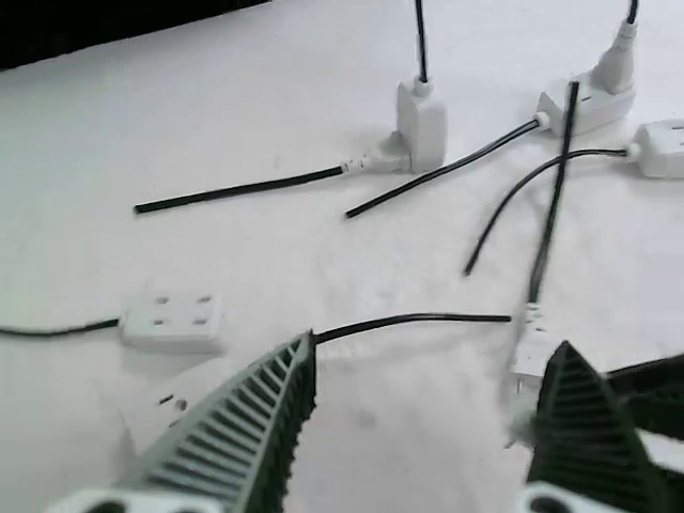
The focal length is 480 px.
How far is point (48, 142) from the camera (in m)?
0.32
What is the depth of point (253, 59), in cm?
33.9
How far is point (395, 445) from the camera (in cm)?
21.5
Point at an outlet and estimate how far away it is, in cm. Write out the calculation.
Position in the image: (165, 321)
Edges: (122, 322), (219, 322)
Span in pixels = 219 − 122 = 97 px
True span ≈ 4.9 cm
Depth = focal length × true span ÷ span in pixels = 480 × 4.9 ÷ 97 = 24.2 cm
